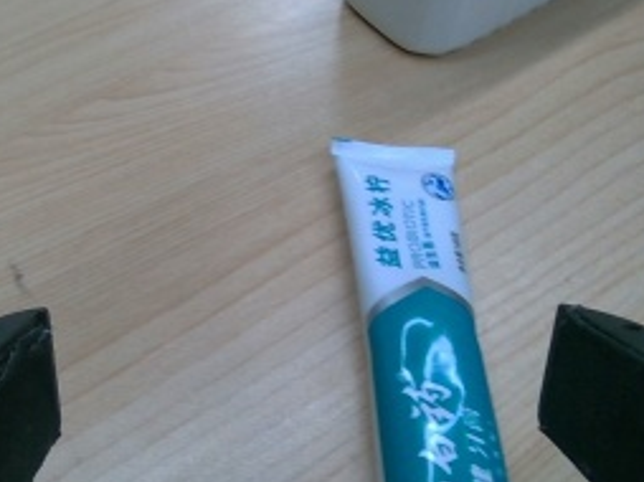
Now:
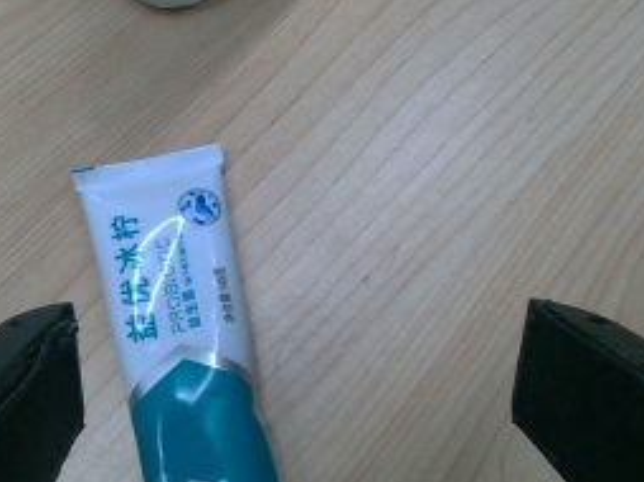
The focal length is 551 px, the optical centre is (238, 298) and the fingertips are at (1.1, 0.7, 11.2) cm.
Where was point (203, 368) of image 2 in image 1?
[443, 298]
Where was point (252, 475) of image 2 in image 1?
[482, 391]
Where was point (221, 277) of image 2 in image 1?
[456, 239]
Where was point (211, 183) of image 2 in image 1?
[447, 174]
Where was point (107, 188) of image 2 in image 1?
[360, 158]
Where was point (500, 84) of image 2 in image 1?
out of view
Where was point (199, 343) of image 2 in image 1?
[438, 280]
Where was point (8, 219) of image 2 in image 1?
[256, 169]
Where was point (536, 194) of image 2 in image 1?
out of view
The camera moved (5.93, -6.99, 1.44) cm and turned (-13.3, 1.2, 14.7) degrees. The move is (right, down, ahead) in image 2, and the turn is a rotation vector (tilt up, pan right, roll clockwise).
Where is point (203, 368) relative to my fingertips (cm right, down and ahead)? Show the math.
Match in image 1: (443, 298)
Lens distortion: small
Corrected for the turn = (443, 298) rotated by (13.3, -1.2, -14.7) degrees = (414, 117)
Disparity in y = 117 - 368 = -251 px
Pixels from centre = 117 - 298 = -181 px
Depth = (focal length × move down - pixels from centre × move ahead) / disparity = (551 × (-6.99) - (-181) × 1.44) / (-251) = (-3851.49 - (-260.64)) / (-251) = -3590.85 / (-251) = 14.3 cm
Right of the camera = (x - centre x) × depth / focal length = (203 - 238) × 14.3 / 551 = -0.9 cm
Down from the camera = (y - centre y) × depth / focal length = (368 - 298) × 14.3 / 551 = 1.8 cm
From the fingertips = (right, down, depth) - fingertips = (-0.9, 1.8, 14.3) - (1.1, 0.7, 11.2) = (-2.0, 1.1, 3.1) cm
If I closed now, would that point be between the fingertips? no
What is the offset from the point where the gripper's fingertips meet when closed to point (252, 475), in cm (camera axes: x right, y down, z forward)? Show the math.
Match in image 1: (482, 391)
Lens distortion: small
Corrected for the turn = (482, 391) rotated by (13.3, -1.2, -14.7) degrees = (468, 200)
Disparity in y = 200 - 475 = -275 px
Pixels from centre = 200 - 298 = -98 px
Depth = (focal length × move down - pixels from centre × move ahead) / disparity = (551 × (-6.99) - (-98) × 1.44) / (-275) = (-3851.49 - (-141.12)) / (-275) = -3710.37 / (-275) = 13.5 cm
Right of the camera = (x - centre x) × depth / focal length = (252 - 238) × 13.5 / 551 = 0.3 cm
Down from the camera = (y - centre y) × depth / focal length = (475 - 298) × 13.5 / 551 = 4.3 cm
From the fingertips = (right, down, depth) - fingertips = (0.3, 4.3, 13.5) - (1.1, 0.7, 11.2) = (-0.8, 3.6, 2.3) cm
If I closed now, would that point be between the fingertips? no
